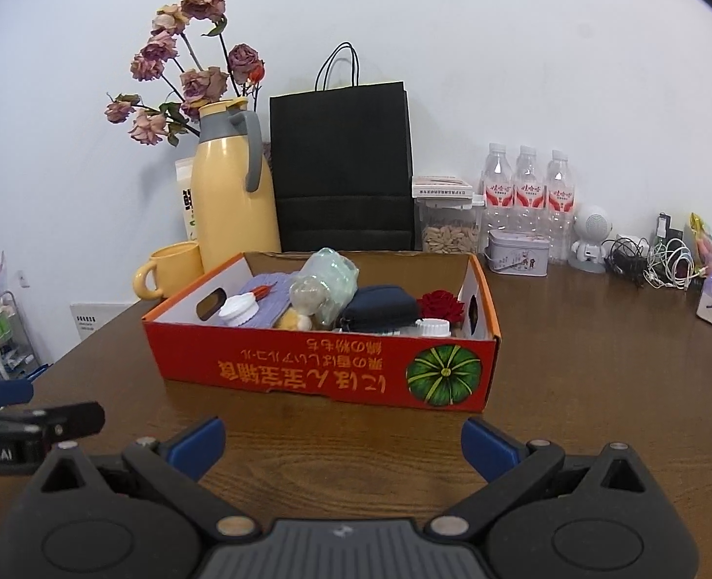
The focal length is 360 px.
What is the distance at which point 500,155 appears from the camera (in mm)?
616

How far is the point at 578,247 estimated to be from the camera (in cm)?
62.6

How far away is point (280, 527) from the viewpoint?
50 millimetres

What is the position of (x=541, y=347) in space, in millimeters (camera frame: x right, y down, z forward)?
(208, 60, 364)

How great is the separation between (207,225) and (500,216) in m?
0.51

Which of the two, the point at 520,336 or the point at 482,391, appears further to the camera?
the point at 520,336

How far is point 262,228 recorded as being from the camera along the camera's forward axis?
0.56m

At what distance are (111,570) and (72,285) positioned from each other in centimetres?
139.7

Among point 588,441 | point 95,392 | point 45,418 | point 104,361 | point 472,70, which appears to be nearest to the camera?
point 45,418

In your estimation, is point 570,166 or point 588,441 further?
point 570,166

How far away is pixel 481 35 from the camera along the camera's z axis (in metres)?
0.55

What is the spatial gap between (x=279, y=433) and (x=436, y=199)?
17.09 inches

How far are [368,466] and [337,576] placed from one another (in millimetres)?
208

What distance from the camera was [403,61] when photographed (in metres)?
0.61

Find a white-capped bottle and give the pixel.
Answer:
(433, 328)

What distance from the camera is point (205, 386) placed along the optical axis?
0.33 meters

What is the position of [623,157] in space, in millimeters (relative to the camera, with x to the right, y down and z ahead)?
(550, -292, 566)

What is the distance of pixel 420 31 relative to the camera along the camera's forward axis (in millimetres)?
577
